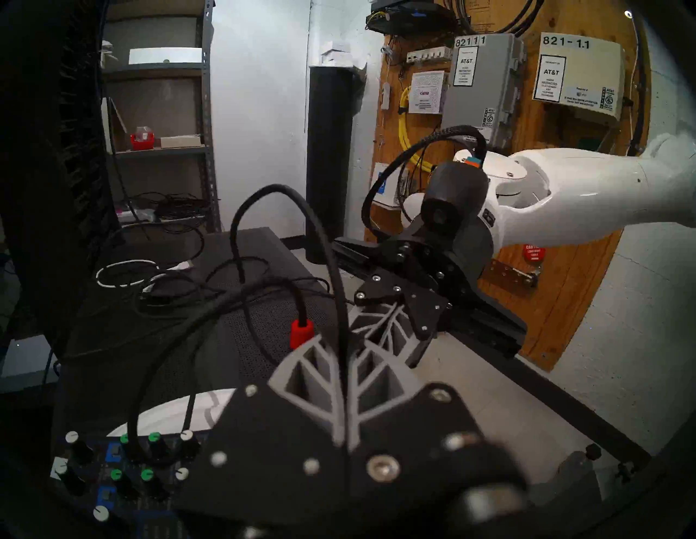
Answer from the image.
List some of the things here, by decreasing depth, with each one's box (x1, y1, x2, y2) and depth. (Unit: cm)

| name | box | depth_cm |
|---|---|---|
| black cylinder | [305, 66, 355, 264] | 153.4 |
| white box | [371, 162, 401, 209] | 137.5 |
| yellow cable | [399, 86, 433, 174] | 119.3 |
| white box | [160, 135, 201, 148] | 117.6 |
| metal shelf | [116, 145, 207, 159] | 107.8 |
| white box | [408, 71, 446, 114] | 104.7 |
| metal shelf | [102, 63, 203, 81] | 99.9 |
| white box | [129, 47, 202, 64] | 95.4 |
| white power strip | [406, 46, 452, 64] | 91.5 |
| gray utility box | [442, 33, 527, 149] | 77.7 |

